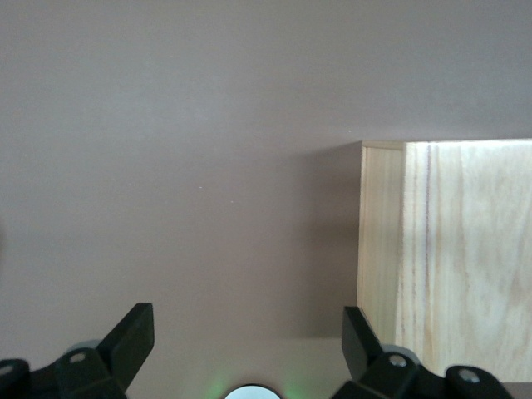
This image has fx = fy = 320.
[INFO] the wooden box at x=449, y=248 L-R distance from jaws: 245 millimetres right
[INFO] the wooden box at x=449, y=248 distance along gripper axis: 252 millimetres
